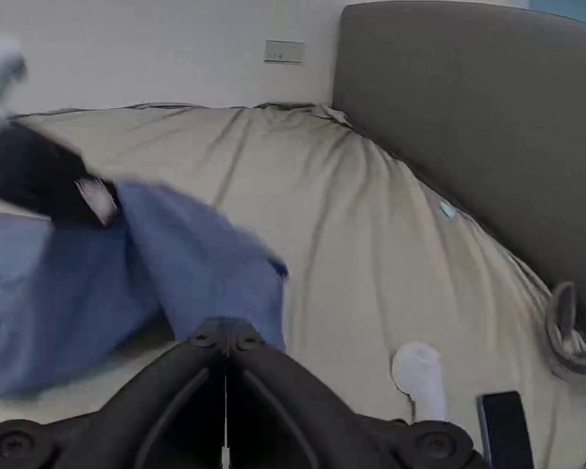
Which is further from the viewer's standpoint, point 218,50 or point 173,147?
point 218,50

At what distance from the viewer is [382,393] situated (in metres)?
0.33

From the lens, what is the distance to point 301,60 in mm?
1209

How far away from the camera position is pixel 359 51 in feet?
3.40

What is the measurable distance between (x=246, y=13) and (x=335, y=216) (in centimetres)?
98.2

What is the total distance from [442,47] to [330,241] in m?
0.60

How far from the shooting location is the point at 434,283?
0.49 metres

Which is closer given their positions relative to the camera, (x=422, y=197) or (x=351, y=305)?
(x=351, y=305)

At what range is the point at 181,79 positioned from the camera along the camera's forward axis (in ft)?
3.63

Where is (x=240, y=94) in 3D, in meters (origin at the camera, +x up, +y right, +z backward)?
(0.616, -0.217, -1.226)

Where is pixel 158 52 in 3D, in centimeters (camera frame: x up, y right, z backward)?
(74.6, -52.5, -99.8)

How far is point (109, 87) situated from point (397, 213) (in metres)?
1.20

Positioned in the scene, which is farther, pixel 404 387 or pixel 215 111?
pixel 215 111

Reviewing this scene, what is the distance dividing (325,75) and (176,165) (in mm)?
925

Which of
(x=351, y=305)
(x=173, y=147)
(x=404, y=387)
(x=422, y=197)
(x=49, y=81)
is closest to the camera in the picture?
(x=404, y=387)

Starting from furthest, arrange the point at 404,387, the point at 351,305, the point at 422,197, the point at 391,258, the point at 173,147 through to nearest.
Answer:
the point at 173,147
the point at 422,197
the point at 391,258
the point at 351,305
the point at 404,387

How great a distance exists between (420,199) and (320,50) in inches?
35.22

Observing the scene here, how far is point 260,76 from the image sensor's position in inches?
47.36

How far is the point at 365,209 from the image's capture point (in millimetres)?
651

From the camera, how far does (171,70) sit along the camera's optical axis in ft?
3.50

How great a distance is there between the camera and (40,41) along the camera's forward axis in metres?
0.77

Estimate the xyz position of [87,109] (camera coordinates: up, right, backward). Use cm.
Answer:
(53.9, -87.9, -103.0)

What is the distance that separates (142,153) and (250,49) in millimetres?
727
